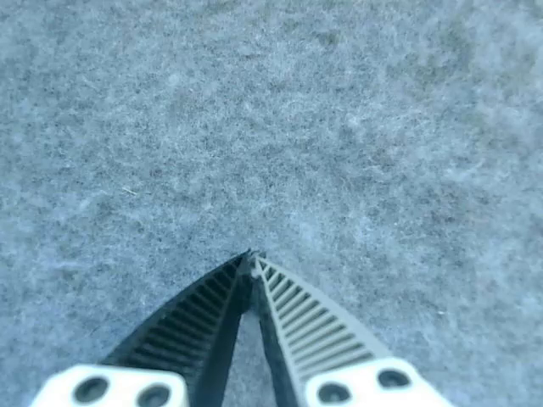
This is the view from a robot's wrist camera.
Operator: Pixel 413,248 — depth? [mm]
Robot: 134 mm.
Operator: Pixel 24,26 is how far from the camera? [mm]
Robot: 156 mm.
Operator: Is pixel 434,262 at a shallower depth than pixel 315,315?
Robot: No.
